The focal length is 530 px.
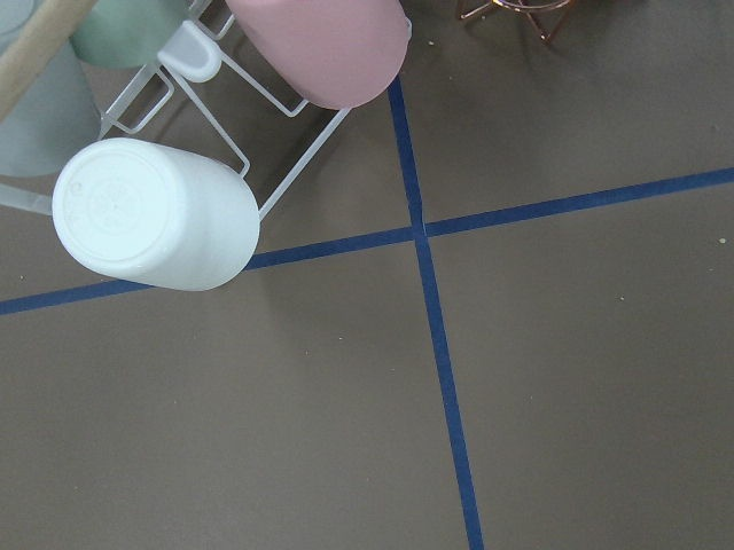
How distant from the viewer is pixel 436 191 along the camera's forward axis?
0.366 m

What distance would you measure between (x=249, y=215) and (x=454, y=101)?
0.568 ft

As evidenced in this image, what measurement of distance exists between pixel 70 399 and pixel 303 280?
189 millimetres

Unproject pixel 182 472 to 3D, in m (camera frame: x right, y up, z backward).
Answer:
(-0.130, -0.138, -0.377)

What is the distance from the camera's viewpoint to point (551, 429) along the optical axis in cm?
36.0

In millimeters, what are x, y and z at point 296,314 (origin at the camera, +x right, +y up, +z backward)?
(-50, -25, -372)

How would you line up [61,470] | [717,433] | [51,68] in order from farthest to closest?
[61,470]
[717,433]
[51,68]

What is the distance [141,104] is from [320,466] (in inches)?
11.23

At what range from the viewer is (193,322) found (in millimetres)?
377

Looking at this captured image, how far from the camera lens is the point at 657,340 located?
1.167 ft

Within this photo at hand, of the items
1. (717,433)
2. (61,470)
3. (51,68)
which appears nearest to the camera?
(51,68)

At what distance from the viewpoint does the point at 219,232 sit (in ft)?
0.811

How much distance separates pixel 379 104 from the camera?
14.56 inches

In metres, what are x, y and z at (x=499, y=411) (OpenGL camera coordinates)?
(0.090, -0.091, -0.362)

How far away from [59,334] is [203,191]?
8.85 inches

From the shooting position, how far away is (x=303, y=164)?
372mm

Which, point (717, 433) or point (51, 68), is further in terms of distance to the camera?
point (717, 433)

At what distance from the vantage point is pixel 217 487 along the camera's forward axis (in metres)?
0.375

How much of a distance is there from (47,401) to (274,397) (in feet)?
0.545

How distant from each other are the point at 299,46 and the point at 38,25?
0.341 feet

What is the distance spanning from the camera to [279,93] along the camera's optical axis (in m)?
0.373

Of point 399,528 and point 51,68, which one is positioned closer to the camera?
point 51,68

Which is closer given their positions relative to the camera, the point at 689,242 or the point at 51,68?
the point at 51,68
